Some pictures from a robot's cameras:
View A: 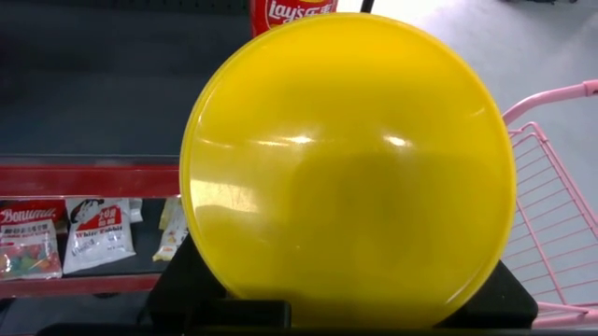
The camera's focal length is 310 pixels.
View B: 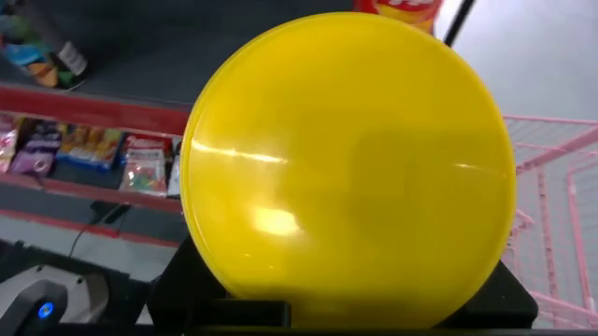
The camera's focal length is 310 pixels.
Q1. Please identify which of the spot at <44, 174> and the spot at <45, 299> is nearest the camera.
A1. the spot at <45, 299>

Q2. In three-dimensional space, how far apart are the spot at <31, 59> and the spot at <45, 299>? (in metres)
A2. roughly 0.30 meters

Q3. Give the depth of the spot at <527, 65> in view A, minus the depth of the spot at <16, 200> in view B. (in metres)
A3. 0.94 meters

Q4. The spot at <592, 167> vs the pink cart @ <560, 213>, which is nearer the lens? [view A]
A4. the pink cart @ <560, 213>

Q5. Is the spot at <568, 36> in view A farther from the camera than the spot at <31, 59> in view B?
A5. yes

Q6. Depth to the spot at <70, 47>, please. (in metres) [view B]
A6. roughly 0.37 meters

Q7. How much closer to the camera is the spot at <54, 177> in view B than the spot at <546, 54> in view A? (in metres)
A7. 1.49 meters

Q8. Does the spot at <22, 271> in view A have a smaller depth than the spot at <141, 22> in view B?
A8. no

